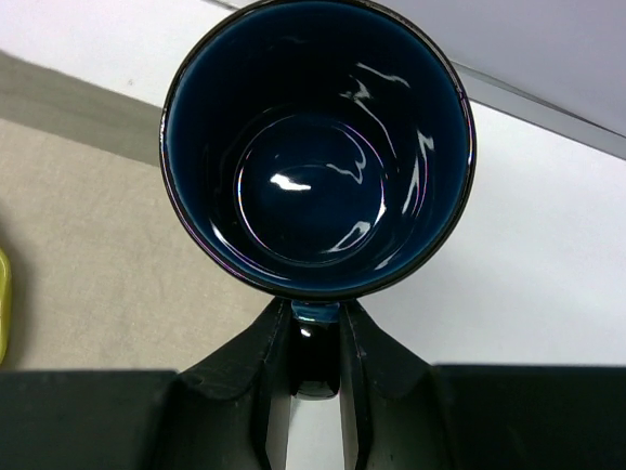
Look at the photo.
Depth estimate for the spot at (478, 361), please. Use millimetres.
298
From where this photo was taken, how far away is the spot at (382, 122)? Use millimetres.
152
Distance of the spot at (13, 338) from the lens? Use millimetres.
258
how far between the spot at (552, 77) and the spot at (13, 338)
Use millimetres.
444
farther from camera: the spot at (552, 77) or the spot at (323, 316)?
spot at (552, 77)
How far does the spot at (337, 158) lie from the point of view of this shot? Use millimetres.
162
The spot at (220, 160) is how far from the camera? Use millimetres.
146
Can you estimate how far the spot at (220, 160) is from the spot at (382, 122)? Use millimetres.
59
